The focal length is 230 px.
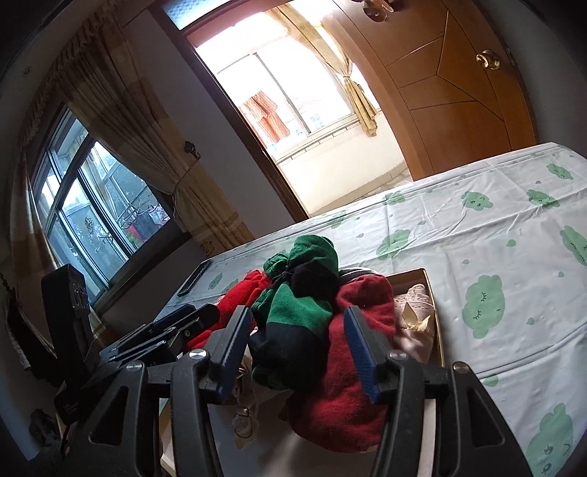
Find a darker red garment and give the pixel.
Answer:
(347, 361)

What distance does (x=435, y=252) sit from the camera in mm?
259

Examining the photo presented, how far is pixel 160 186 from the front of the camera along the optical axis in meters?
1.11

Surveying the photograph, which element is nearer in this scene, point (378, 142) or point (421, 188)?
point (421, 188)

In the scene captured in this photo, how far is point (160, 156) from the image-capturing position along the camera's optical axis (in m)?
1.03

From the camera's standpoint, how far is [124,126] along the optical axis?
892mm

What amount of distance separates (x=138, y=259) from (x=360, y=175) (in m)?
2.64

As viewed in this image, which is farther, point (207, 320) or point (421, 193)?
point (421, 193)

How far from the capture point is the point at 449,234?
0.27 metres

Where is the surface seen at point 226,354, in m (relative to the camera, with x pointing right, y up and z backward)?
(-0.029, -0.043, -0.086)

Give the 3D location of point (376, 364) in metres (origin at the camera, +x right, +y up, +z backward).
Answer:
(0.032, -0.043, -0.077)

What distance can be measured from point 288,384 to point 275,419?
0.311 feet

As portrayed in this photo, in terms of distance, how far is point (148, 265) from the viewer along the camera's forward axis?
1.39 metres

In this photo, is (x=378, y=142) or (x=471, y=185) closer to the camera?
(x=471, y=185)

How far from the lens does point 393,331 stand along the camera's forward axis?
0.504ft

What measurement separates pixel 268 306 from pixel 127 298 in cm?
197.1

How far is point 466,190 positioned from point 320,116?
8.985ft

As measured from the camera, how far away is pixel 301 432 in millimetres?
117
